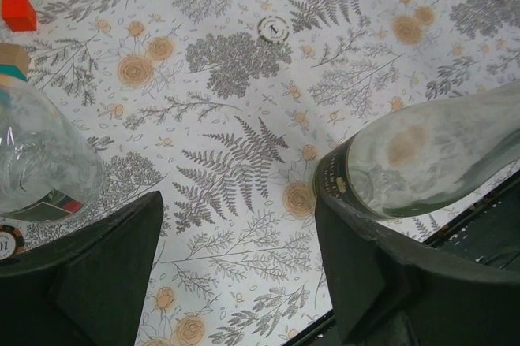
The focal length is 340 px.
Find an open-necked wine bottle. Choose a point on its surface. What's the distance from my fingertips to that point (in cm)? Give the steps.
Where the fingertips would meet: pixel (238, 203), depth ≈ 14.9 cm
Open-necked wine bottle: pixel (424, 156), depth ≈ 21.5 cm
Forward = object depth − fingertip depth = 21.5 − 14.9 = 6.6 cm
Right of the fingertips ≈ 11.8 cm
Down from the fingertips ≈ -2.1 cm
Total distance = √(forward² + right² + down²) = √(6.6² + 11.8² + (-2.1)²) = 13.7 cm
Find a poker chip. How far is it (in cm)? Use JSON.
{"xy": [1, 243], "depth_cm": 31.9}
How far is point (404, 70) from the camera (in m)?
0.445
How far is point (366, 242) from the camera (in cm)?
9.1
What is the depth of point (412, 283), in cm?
6.8
